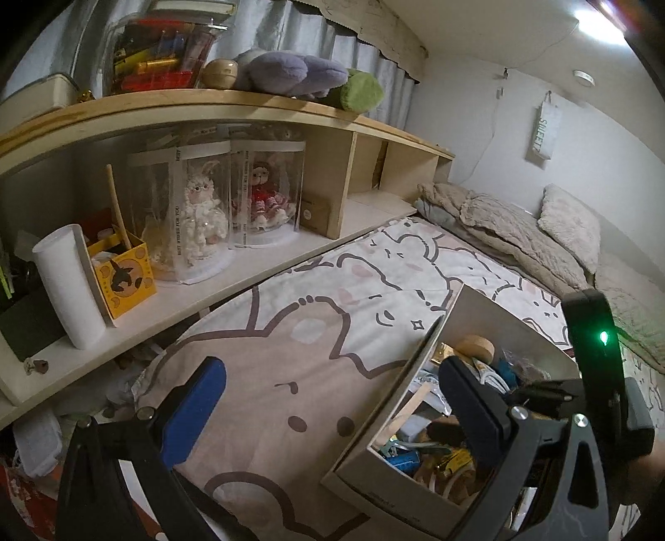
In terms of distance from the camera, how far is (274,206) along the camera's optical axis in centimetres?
50.5

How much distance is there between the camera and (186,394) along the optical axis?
0.250 ft

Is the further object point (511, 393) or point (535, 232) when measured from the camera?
point (535, 232)

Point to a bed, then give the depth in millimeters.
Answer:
[291, 362], 304 millimeters

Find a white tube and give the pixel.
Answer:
(69, 287)

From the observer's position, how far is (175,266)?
349 millimetres

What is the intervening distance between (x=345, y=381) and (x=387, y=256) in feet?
1.261

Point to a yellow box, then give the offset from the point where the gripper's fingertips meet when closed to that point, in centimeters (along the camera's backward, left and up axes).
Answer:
(125,275), offset (-14.0, 28.3, 5.0)

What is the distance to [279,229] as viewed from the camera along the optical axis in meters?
0.523

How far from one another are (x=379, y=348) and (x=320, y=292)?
0.446 feet

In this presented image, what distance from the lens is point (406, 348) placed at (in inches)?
14.44

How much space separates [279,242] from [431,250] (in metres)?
0.450

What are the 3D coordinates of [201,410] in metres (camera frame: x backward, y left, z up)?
(-0.082, 0.050, -0.048)

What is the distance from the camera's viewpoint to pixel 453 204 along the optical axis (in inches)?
35.59

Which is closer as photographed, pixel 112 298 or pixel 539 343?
pixel 112 298

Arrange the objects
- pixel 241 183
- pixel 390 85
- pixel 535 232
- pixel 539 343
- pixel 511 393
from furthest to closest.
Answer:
pixel 390 85 → pixel 535 232 → pixel 241 183 → pixel 539 343 → pixel 511 393

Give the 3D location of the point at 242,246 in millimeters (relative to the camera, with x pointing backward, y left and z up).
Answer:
(-476, 171, 77)

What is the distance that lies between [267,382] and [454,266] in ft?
2.019

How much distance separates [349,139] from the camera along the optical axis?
1.467 ft

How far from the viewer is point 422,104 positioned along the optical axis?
110.4 centimetres
